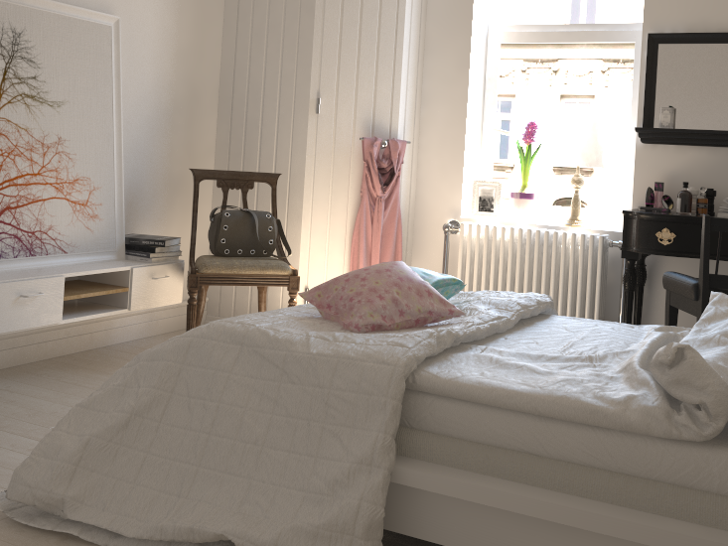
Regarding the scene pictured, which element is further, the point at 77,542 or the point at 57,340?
the point at 57,340

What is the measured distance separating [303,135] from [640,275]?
1.90 meters

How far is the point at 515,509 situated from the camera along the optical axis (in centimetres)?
200

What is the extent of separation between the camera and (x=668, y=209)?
428 centimetres

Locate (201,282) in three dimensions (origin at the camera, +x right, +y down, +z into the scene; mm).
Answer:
(-747, 39, 4080)

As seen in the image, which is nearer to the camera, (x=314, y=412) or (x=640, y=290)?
(x=314, y=412)

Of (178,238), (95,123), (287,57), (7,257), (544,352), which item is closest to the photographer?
(544,352)

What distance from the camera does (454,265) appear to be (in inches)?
198

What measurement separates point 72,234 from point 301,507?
225 centimetres

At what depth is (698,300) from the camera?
348 cm

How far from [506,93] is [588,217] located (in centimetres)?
87

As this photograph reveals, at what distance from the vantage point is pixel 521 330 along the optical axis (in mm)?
2827

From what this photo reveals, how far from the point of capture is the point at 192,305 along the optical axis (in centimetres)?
407

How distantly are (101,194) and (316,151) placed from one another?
3.86ft

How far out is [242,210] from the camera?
14.0 feet

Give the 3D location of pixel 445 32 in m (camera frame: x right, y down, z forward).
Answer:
(0.47, -1.39, 4.93)

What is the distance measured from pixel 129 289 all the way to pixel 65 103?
88cm

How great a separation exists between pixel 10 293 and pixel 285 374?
1626mm

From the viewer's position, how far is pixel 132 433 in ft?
7.90

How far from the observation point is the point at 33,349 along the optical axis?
3999mm

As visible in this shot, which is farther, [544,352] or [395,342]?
[544,352]

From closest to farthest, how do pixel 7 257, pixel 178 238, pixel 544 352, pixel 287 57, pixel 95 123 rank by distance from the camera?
pixel 544 352 < pixel 7 257 < pixel 95 123 < pixel 178 238 < pixel 287 57

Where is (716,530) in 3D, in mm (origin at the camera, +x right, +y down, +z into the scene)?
(721, 521, 1867)
